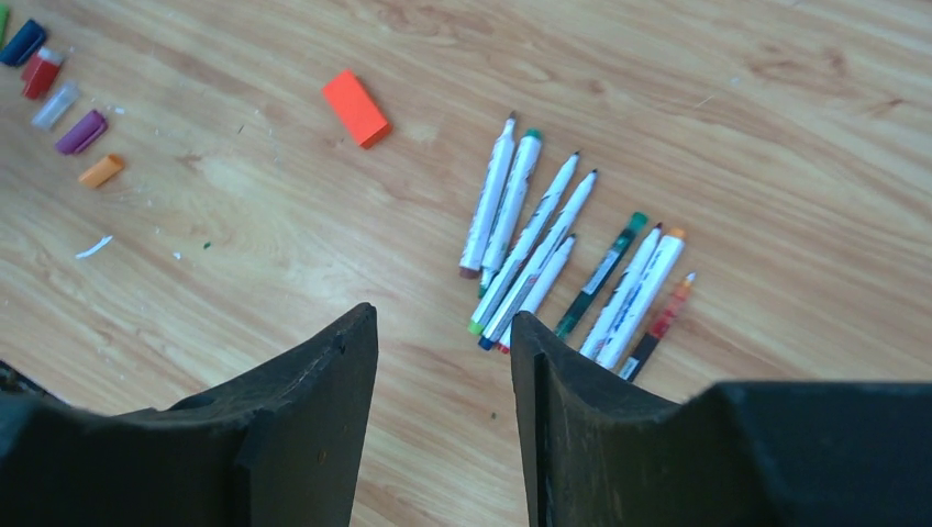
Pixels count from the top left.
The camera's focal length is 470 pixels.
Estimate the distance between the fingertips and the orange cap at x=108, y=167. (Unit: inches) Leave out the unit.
13.2
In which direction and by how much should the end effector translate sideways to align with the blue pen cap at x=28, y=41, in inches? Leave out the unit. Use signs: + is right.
-13.2
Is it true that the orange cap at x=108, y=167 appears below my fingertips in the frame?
no
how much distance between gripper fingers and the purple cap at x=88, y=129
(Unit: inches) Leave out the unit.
14.2
